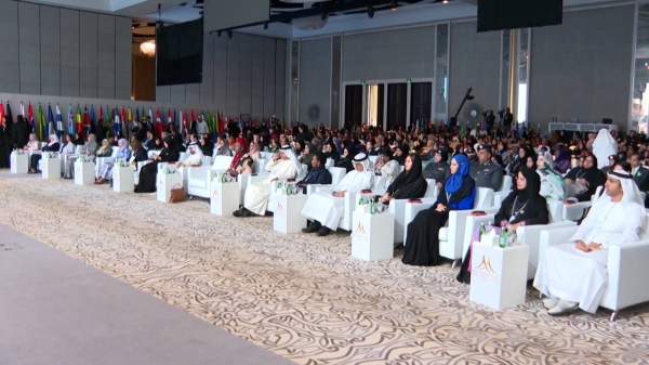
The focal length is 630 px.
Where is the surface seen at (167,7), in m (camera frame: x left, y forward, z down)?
(5.18, 20.67, -5.77)

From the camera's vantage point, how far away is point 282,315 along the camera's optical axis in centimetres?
475

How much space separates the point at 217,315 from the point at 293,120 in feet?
71.9

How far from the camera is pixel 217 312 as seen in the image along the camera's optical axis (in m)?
4.79

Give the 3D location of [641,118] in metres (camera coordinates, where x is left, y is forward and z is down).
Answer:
(-8.46, 16.73, -1.70)

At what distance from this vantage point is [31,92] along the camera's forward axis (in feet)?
65.4

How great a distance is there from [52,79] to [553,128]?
15.6 metres

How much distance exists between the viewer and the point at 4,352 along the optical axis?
3.85m

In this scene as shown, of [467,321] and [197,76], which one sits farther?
[197,76]

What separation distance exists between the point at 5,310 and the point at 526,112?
16.9m

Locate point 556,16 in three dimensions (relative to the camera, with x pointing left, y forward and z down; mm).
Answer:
(-3979, 10773, -2838)

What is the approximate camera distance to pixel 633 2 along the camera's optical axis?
54.5 feet

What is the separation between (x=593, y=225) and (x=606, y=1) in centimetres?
1380

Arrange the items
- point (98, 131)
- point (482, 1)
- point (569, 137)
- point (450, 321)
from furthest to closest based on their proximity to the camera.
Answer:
point (98, 131) → point (569, 137) → point (482, 1) → point (450, 321)

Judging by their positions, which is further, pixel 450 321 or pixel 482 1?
pixel 482 1

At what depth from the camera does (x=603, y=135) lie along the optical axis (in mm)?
13539

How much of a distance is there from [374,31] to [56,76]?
433 inches

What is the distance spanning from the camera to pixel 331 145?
36.3ft

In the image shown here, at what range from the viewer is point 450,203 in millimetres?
6750

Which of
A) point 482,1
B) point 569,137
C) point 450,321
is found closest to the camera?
point 450,321

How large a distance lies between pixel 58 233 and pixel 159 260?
2035mm

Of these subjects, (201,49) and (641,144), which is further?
(201,49)

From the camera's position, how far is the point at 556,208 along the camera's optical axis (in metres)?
6.51
